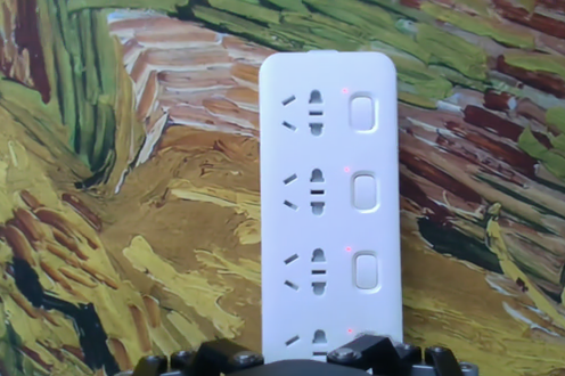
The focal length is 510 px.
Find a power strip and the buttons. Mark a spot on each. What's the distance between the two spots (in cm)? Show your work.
Power strip: at (328, 205), depth ≈ 27.0 cm
Buttons: at (363, 195), depth ≈ 27.1 cm
Gap in the image plane ≈ 1.9 cm
Depth gap = 27.1 - 27.0 = 0.1 cm
Total distance = √(gap in the image plane² + depth gap²) = √(1.9² + 0.1²) = 1.9 cm
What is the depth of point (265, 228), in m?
0.270
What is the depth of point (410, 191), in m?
0.299
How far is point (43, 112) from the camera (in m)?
0.297
